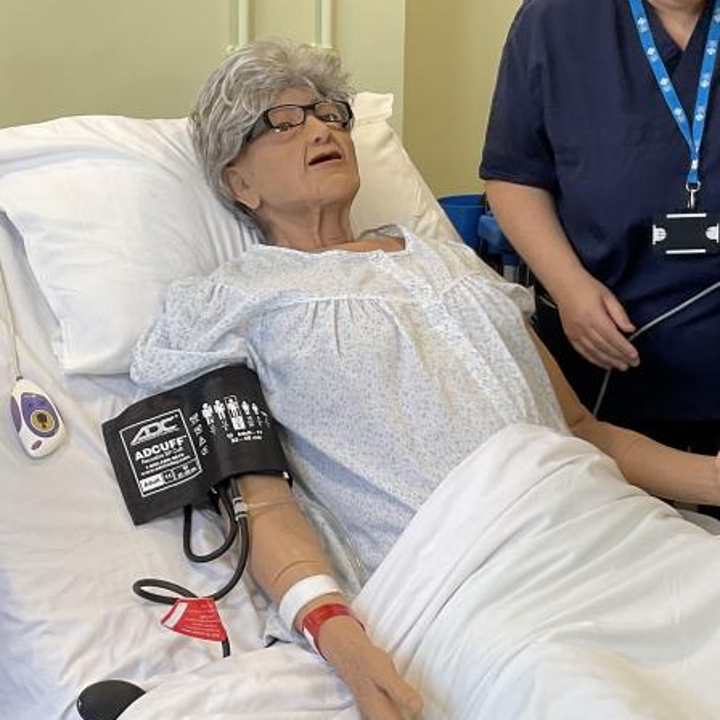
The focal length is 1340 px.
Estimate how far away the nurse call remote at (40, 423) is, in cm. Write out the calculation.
Edges: (19, 377), (47, 457)
Real size ≈ 11.0 cm
Size in pixels = √((47 − 19)² + (457 − 377)²) = 85 px
Depth = focal length × real size / size in pixels = 1340 × 11.0 / 85 = 173.4 cm
